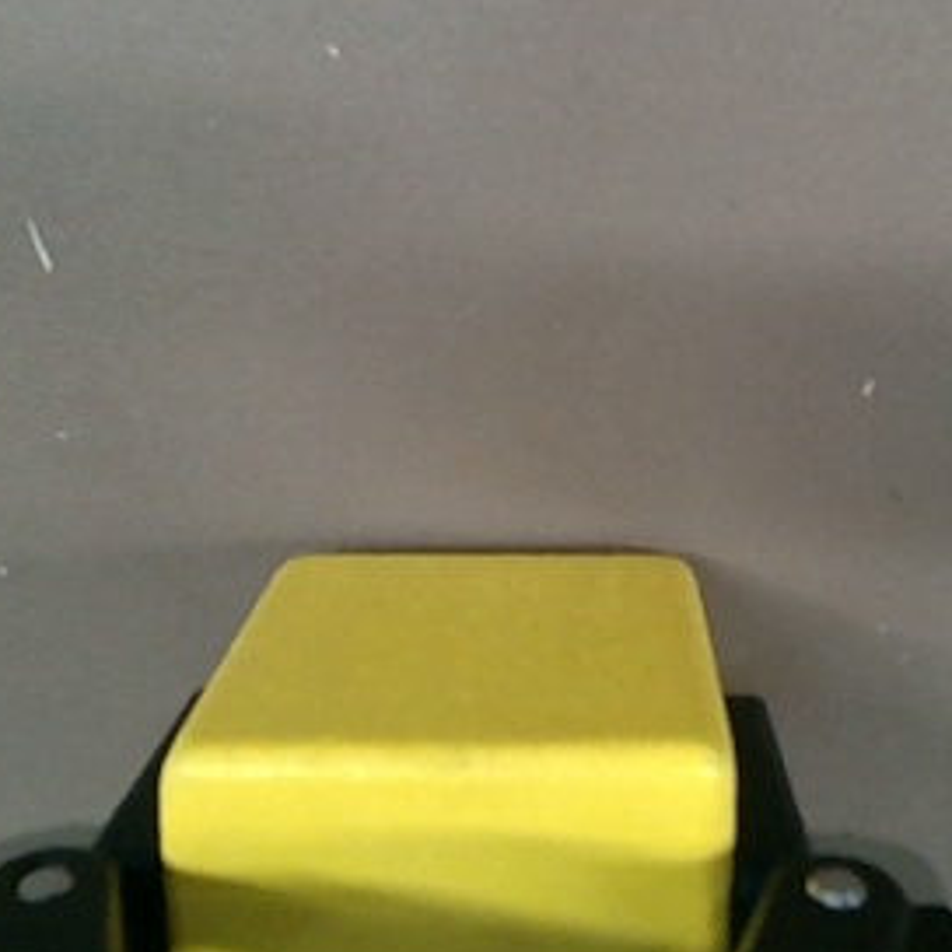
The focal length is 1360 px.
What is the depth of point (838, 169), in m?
0.157
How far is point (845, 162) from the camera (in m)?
0.157
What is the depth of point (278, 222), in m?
0.163
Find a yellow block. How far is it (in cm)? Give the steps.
Pixel: (453, 782)
Edges: (162, 832), (733, 832)
Size in pixels = 733 - 162 = 571 px
Actual size ≈ 4.9 cm
Depth = focal length · actual size / size in pixels = 1360 · 4.9 / 571 = 11.7 cm
